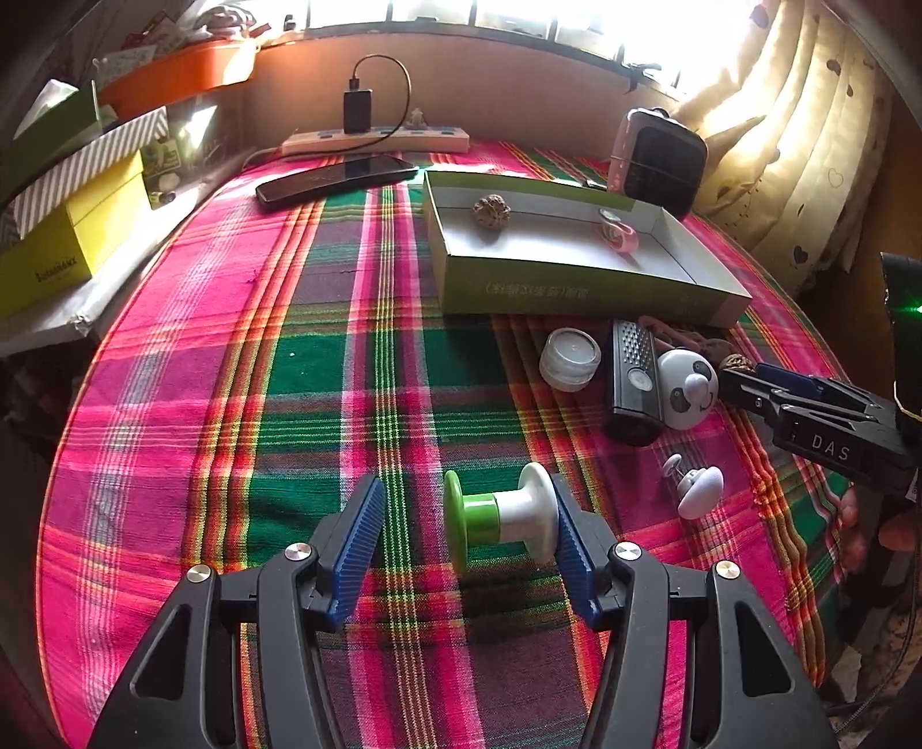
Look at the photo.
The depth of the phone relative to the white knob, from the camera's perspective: farther.
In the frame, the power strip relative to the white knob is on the left.
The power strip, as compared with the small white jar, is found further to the left in the image.
